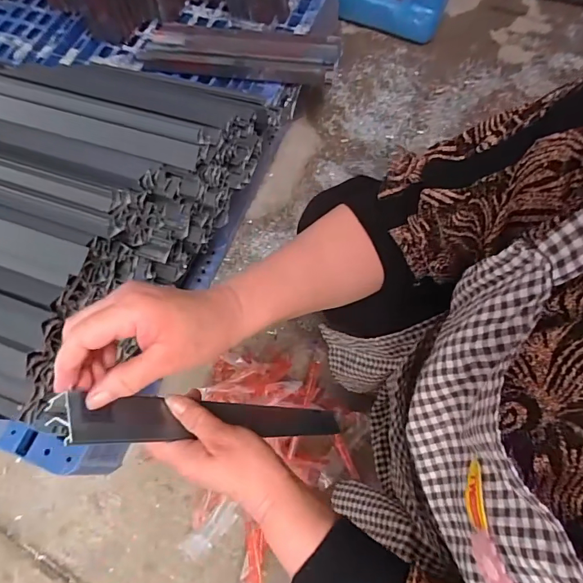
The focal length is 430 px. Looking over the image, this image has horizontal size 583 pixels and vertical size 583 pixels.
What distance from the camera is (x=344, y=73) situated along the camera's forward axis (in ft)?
3.806

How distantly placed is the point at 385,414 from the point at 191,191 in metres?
0.421

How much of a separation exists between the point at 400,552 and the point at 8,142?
70.3 centimetres

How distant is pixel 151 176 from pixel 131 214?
5.7 cm

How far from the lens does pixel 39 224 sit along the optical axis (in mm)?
512

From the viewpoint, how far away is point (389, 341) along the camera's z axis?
1.606 ft

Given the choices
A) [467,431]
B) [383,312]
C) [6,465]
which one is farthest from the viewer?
[6,465]

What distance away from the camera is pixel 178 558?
2.457ft

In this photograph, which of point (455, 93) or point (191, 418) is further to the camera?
point (455, 93)

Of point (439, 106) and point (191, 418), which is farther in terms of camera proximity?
point (439, 106)

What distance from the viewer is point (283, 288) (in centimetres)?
33.0

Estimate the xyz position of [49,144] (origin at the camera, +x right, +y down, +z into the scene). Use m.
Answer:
(-0.338, -0.205, 0.596)

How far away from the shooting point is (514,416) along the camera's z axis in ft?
0.856

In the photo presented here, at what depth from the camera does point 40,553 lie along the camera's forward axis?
2.491 ft

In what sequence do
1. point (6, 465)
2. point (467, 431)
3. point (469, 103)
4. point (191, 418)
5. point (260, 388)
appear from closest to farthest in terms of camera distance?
point (467, 431), point (191, 418), point (260, 388), point (6, 465), point (469, 103)

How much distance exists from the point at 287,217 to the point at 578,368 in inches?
31.63

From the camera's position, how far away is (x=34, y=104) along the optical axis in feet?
2.086

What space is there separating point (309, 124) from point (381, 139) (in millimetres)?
187

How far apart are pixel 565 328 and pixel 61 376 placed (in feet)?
0.990

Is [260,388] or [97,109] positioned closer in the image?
[97,109]

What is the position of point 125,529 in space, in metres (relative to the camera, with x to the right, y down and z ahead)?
(-0.301, 0.433, 0.775)

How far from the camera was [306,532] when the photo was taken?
31.1 centimetres

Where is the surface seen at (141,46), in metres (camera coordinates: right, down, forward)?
(-0.353, -0.576, 1.005)
